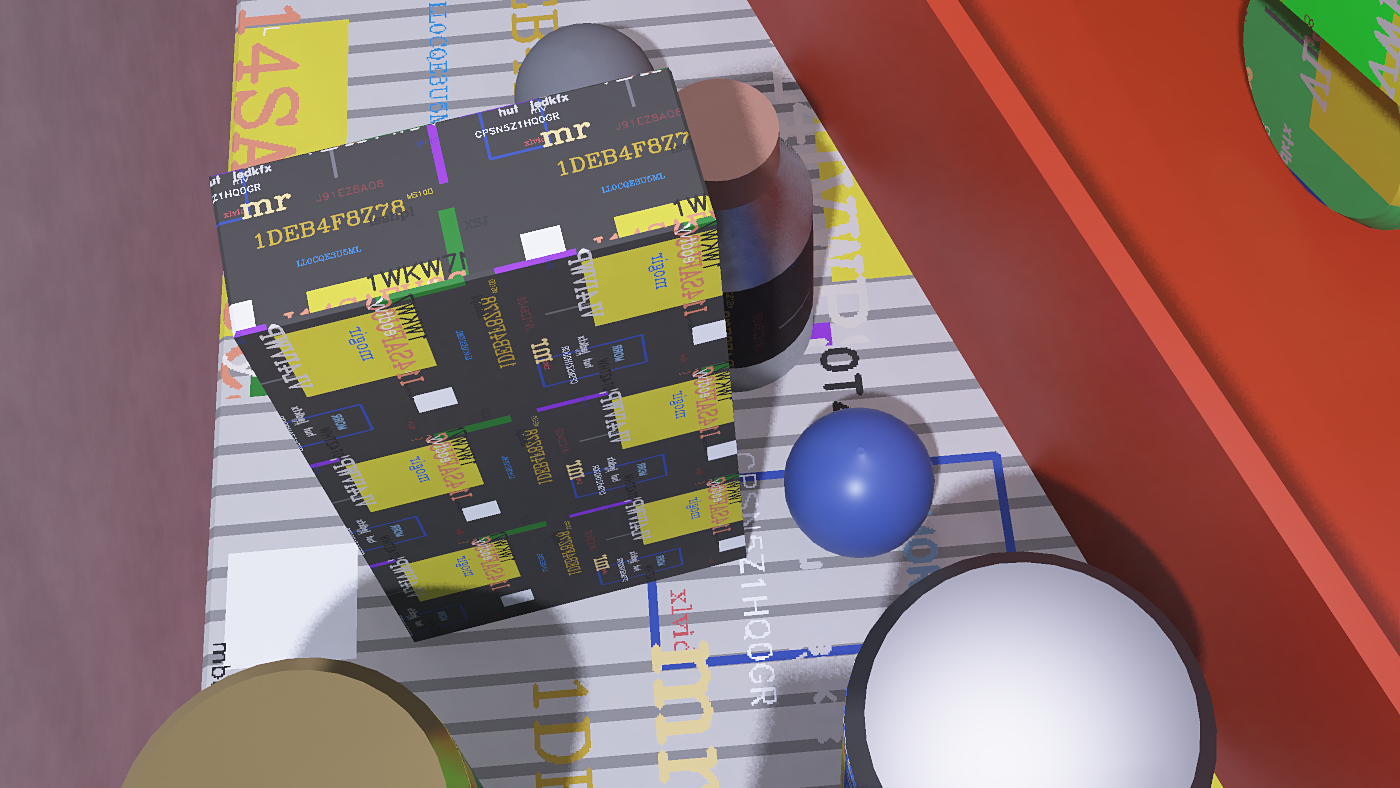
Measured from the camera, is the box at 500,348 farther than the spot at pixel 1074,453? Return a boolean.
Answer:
false
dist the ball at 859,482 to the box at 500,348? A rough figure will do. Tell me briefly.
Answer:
About 13 cm, straight-line.
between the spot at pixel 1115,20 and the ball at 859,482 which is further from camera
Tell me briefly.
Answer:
Probably the spot at pixel 1115,20.
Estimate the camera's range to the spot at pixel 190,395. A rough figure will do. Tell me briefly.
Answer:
Somewhere near 125 cm.
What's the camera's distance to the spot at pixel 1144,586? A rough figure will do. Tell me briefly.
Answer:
It's 46 cm away.
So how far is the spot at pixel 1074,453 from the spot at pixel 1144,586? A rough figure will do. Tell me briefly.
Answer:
About 4 cm, straight-line.
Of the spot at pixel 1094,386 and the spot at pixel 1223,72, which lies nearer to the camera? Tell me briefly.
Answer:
The spot at pixel 1094,386 sits closer.
